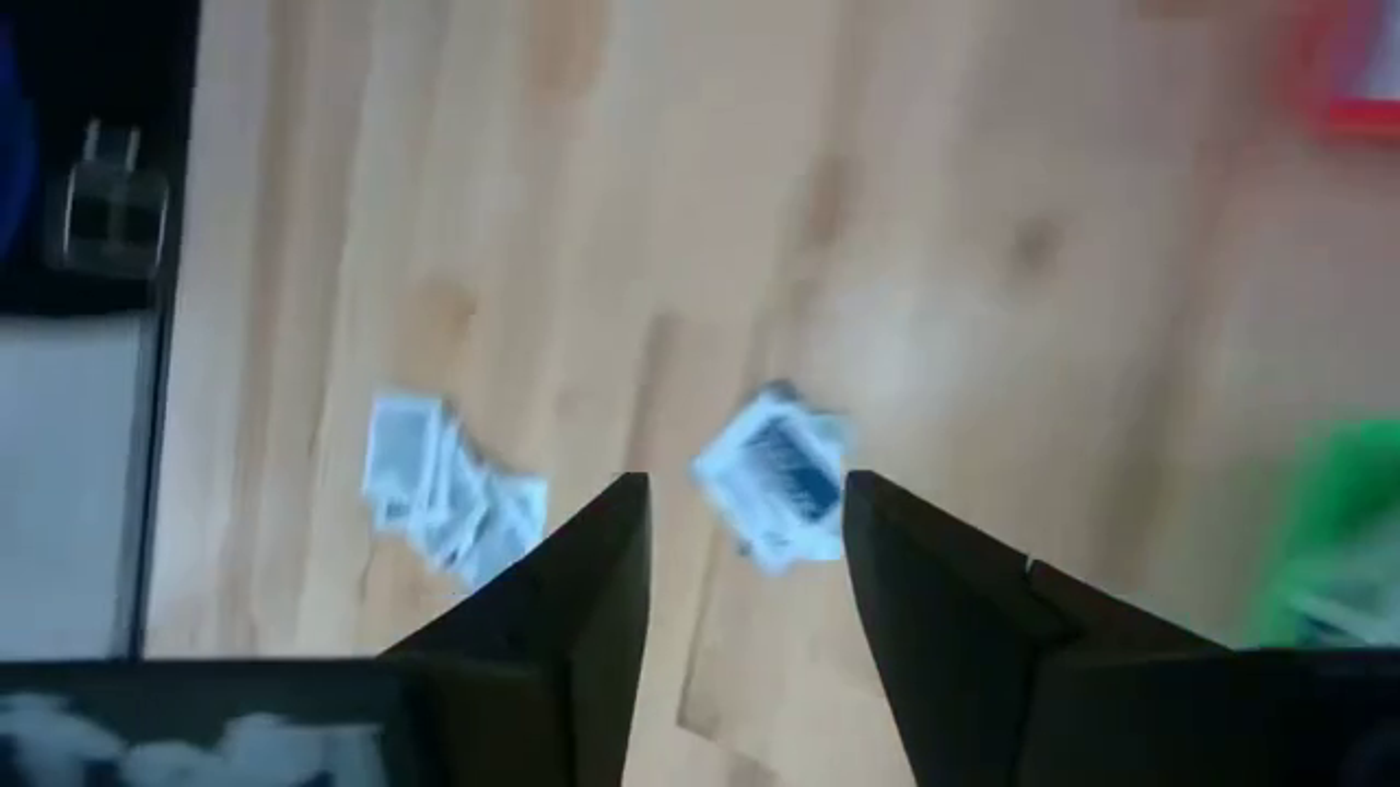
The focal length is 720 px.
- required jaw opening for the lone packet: 5.3 centimeters
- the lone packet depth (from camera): 24.9 centimeters
